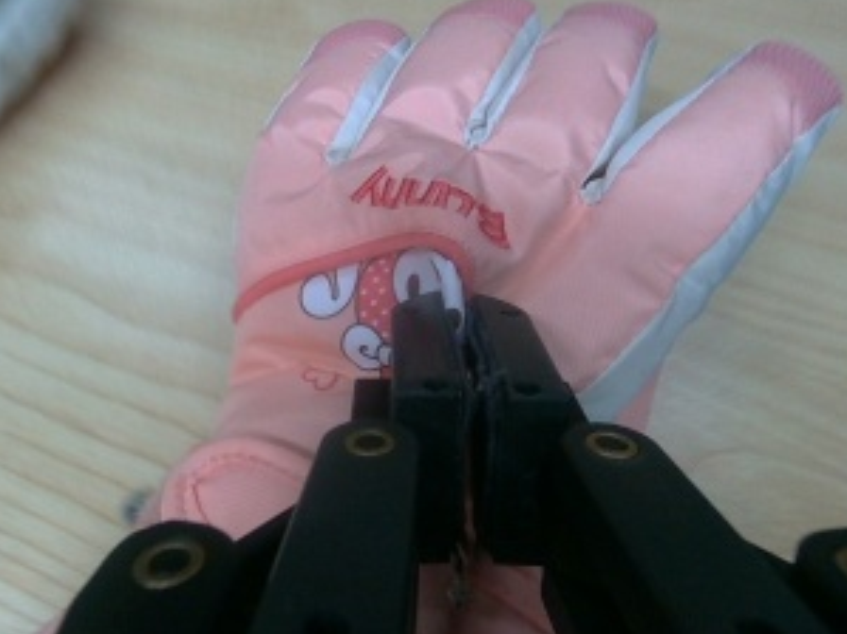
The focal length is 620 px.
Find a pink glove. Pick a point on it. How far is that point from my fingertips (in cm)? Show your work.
Where the fingertips would meet: at (441, 355), depth ≈ 11.2 cm
Pink glove: at (463, 174), depth ≈ 13.1 cm
Forward = object depth - fingertip depth = 13.1 - 11.2 = 1.9 cm
Right of the fingertips ≈ 0.6 cm
Down from the fingertips ≈ -3.7 cm
Total distance = √(forward² + right² + down²) = √(1.9² + 0.6² + (-3.7)²) = 4.2 cm
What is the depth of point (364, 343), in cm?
11.5
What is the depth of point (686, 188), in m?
0.122
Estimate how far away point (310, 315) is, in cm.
12.3
